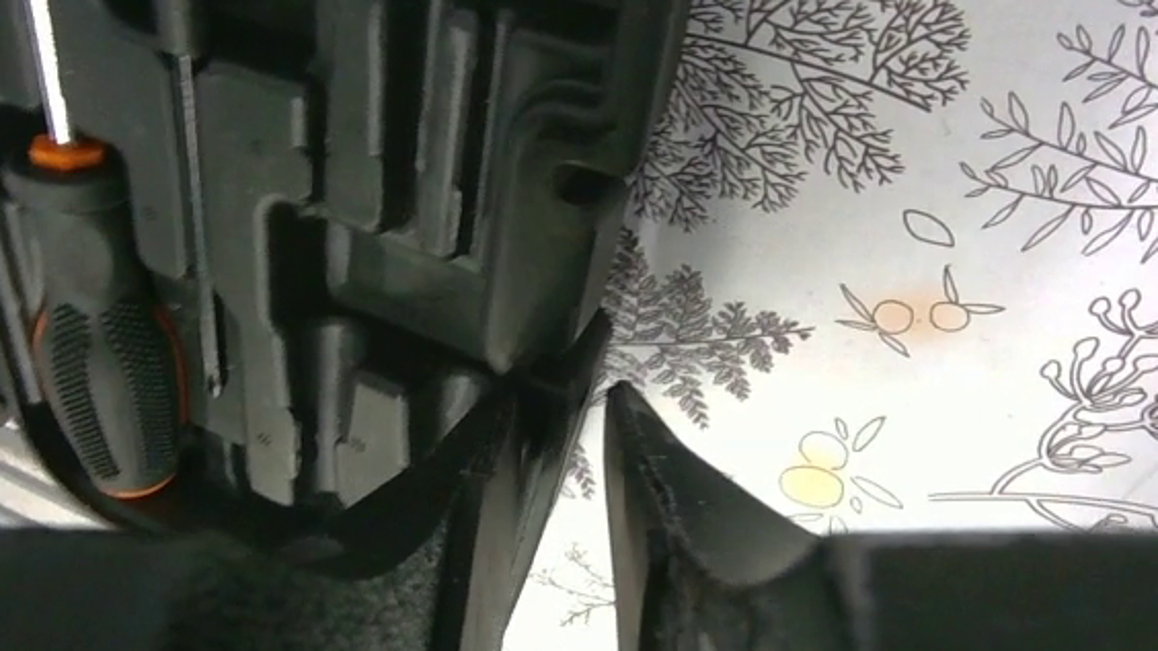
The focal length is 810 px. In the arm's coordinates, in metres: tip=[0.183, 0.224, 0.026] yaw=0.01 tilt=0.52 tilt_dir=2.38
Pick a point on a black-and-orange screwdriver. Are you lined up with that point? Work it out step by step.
Black-and-orange screwdriver: at (95, 350)
Where the gripper would land: (562, 397)
Offset right in the image ≈ -0.104 m
Offset up in the image ≈ -0.006 m (measured parallel to the ground, though from here the point appears above the landing spot)
Image right, in the arm's axes = (cos(yaw), sin(yaw)) = (cos(0.01), sin(0.01)) = (1.000, 0.010)
Image up, in the arm's axes = (-sin(yaw), cos(yaw)) = (-0.010, 1.000)
Move = offset right × image right + offset up × image up = -0.104 × (1.000, 0.010) + (-0.006) × (-0.010, 1.000) = (-0.104, -0.007) m
New position = tip + move = (0.183, 0.224) + (-0.104, -0.007) = (0.079, 0.217) m
Length of the move = √((-0.104)² + (-0.007)²) = 0.104 m
Lined up (within 0.02 m)? 0.104 ≥ 0.02, so no
